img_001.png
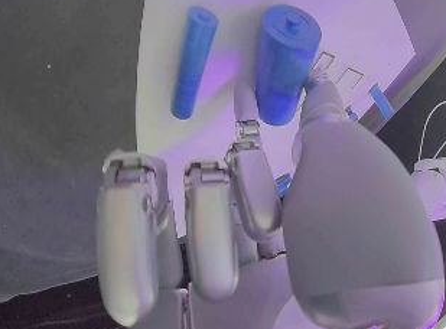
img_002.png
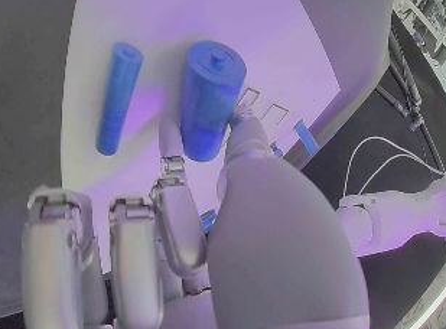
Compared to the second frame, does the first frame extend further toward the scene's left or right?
left
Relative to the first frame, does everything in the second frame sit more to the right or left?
left
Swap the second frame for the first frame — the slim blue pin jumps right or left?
right
